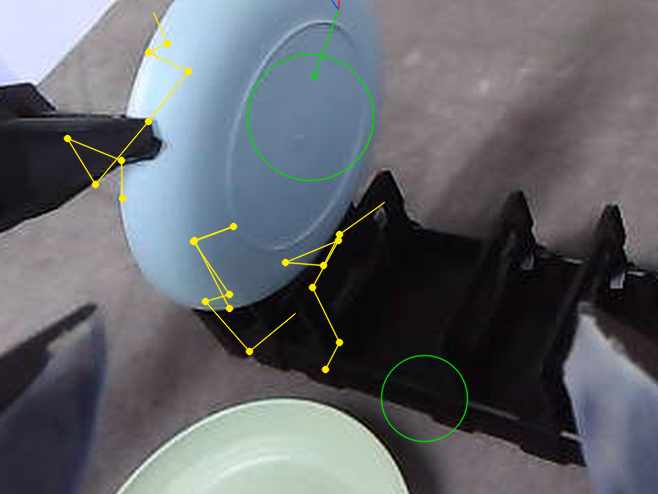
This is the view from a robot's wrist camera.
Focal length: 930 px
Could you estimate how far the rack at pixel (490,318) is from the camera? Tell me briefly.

Approximately 53.3 centimeters.

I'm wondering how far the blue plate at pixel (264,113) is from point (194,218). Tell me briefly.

Roughly 5.9 centimeters.

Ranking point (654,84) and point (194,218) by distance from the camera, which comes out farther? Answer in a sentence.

That would be point (654,84).

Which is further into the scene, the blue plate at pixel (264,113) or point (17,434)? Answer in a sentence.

The blue plate at pixel (264,113) sits farther back.

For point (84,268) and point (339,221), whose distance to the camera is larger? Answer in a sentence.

My answer is point (84,268).

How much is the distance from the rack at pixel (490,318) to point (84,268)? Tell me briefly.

Around 35.7 centimeters.

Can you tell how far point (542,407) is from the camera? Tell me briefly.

About 47.6 centimeters.

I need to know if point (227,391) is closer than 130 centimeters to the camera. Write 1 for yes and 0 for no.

1

